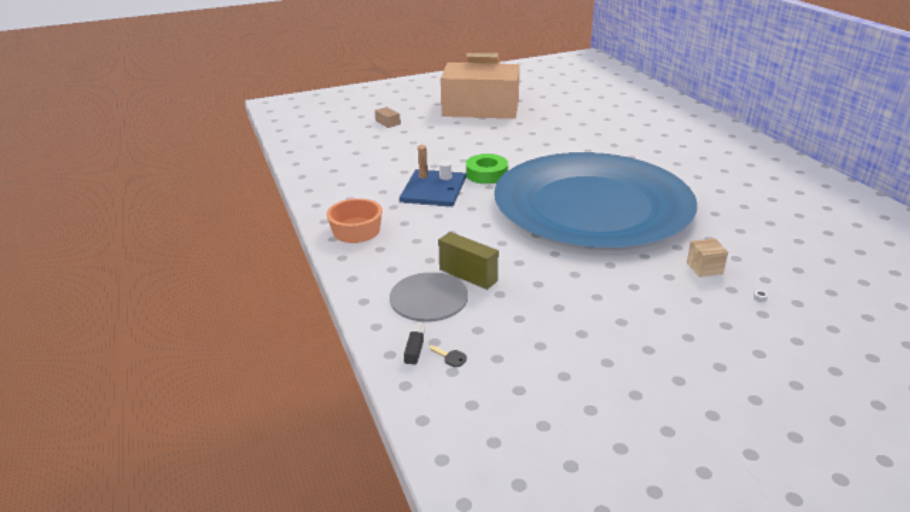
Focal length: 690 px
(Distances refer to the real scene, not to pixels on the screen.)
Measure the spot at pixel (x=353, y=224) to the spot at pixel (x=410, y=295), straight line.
139 mm
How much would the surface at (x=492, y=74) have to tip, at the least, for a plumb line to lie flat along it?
88°
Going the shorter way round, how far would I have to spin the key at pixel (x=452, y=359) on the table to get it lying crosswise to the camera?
37°
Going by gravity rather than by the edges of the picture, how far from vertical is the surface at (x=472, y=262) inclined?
1°
